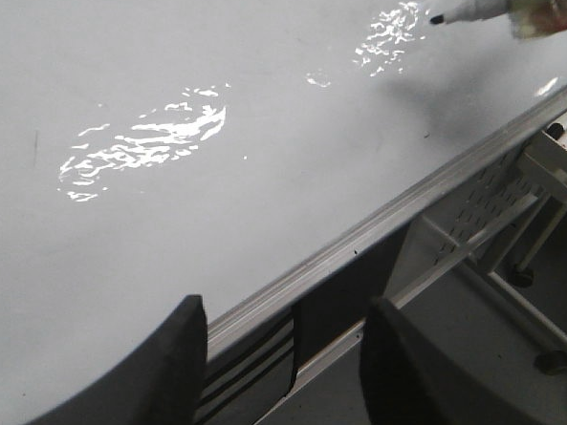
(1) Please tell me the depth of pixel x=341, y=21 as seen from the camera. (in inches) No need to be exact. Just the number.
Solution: 11
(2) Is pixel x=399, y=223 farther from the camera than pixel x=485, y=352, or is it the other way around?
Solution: pixel x=485, y=352
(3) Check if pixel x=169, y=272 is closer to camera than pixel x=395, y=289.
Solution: Yes.
